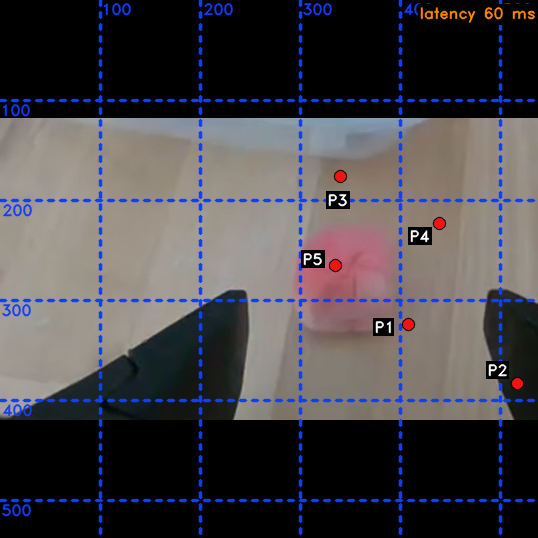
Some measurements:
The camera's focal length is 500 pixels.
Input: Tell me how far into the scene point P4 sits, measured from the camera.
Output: It's 15.3 centimeters away.
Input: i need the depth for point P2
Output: I'd say 8.9 centimeters.
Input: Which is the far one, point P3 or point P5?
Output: Point P3 is more distant.
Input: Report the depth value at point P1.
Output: Depth: 14.5 centimeters.
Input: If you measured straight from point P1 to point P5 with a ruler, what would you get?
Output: About 3.3 centimeters apart.
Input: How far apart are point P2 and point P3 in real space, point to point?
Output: Straight line: 9.2 centimeters.
